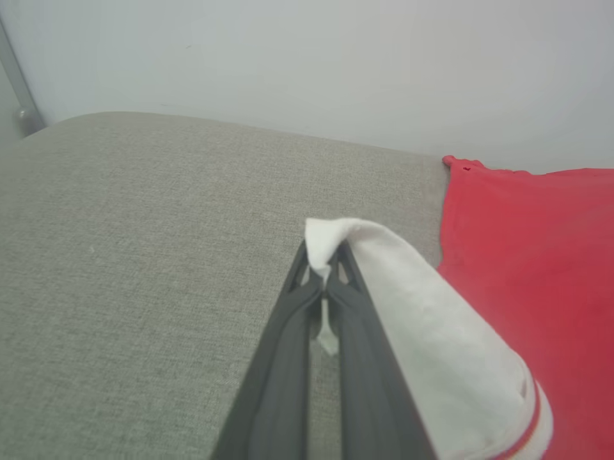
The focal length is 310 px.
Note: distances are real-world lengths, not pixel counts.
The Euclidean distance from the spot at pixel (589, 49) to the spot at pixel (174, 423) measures 68.8 cm.
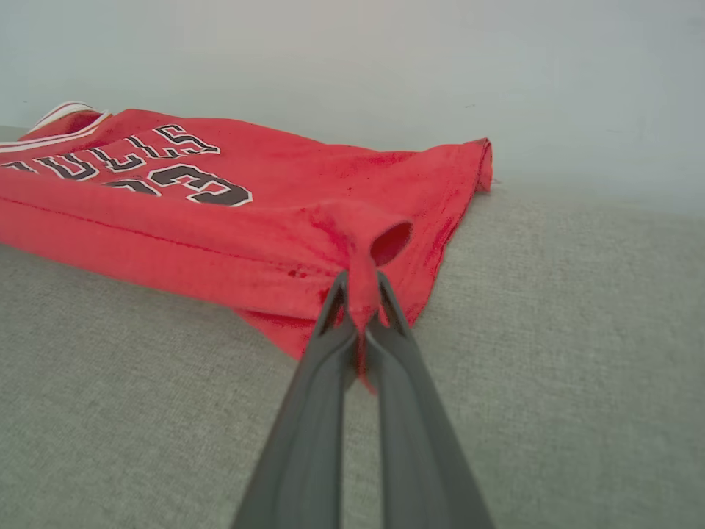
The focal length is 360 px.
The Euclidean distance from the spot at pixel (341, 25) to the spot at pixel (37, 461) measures 39.8 cm.
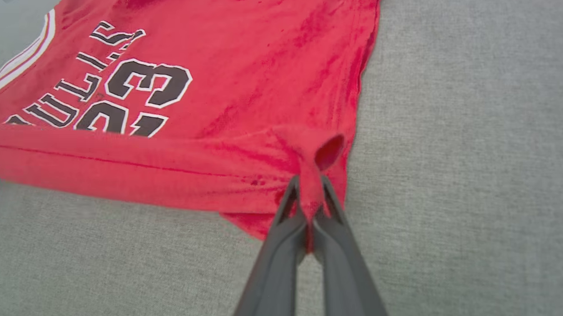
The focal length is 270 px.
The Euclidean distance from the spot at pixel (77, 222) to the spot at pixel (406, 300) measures 23.0 cm.
